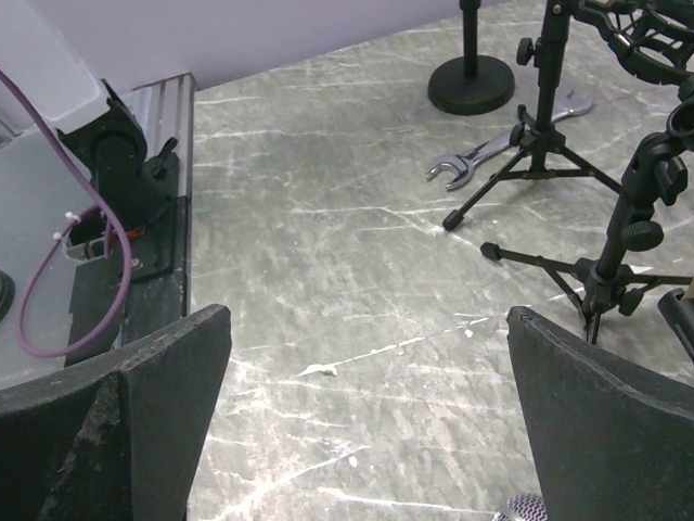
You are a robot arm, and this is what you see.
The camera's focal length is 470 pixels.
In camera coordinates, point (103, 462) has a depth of 3.4 inches.
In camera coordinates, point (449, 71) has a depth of 23.8 inches.
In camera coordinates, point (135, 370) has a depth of 3.9 inches.
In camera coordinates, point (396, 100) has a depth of 24.3 inches.
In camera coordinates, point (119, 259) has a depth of 21.3 inches.
